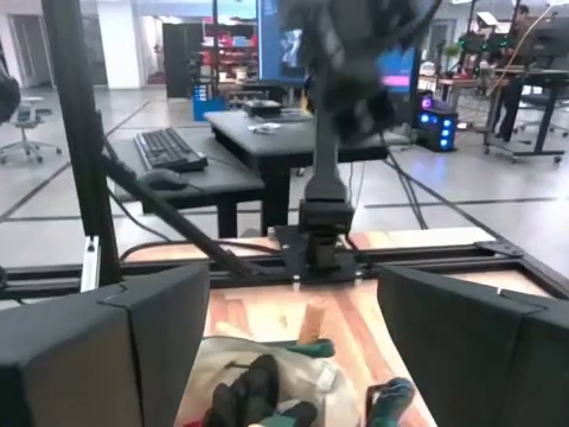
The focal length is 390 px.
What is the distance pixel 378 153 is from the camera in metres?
1.097

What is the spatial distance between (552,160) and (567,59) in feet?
3.840

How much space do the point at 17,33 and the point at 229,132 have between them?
177.22 inches

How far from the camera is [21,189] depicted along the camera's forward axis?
3372 mm

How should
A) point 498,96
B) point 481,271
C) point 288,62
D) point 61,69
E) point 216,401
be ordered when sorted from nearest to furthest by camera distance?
1. point 216,401
2. point 61,69
3. point 481,271
4. point 288,62
5. point 498,96

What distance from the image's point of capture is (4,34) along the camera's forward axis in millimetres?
4091

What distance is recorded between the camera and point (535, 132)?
5.353 meters

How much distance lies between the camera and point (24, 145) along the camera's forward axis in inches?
158.88

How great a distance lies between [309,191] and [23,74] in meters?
5.086

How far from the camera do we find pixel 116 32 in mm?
4624

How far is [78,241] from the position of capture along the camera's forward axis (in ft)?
8.209

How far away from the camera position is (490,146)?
5.300m

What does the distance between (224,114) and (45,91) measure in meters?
4.269

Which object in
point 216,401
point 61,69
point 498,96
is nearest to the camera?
point 216,401

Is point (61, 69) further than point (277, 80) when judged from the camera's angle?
No

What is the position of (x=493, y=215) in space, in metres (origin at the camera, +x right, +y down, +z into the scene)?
(1.734, 0.016, 3.317)

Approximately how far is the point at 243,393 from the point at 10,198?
3.692 meters

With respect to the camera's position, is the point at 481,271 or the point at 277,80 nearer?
the point at 481,271

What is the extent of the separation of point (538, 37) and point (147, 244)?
17.859ft

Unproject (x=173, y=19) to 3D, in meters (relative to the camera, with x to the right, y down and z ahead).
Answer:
(-1.400, -2.441, 4.780)

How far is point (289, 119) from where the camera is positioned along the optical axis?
1.294 m

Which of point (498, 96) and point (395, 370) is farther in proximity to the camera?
point (498, 96)

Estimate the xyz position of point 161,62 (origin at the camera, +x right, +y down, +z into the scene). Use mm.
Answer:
(-1611, -1980, 4967)
